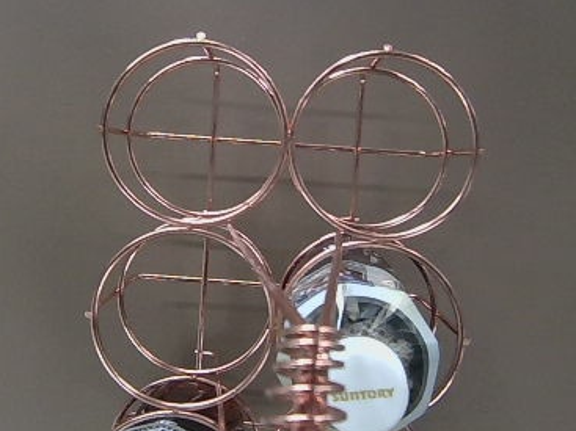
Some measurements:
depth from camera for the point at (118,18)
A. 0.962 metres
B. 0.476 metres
B. 0.476 metres
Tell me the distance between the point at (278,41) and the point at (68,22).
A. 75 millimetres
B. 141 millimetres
B. 141 millimetres
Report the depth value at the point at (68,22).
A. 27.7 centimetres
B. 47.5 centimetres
B. 47.5 centimetres
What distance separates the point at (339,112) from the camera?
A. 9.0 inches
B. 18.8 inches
B. 18.8 inches
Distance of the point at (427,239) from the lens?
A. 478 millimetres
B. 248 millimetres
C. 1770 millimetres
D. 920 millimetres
A. 478 millimetres
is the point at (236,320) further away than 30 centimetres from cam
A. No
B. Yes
B. Yes
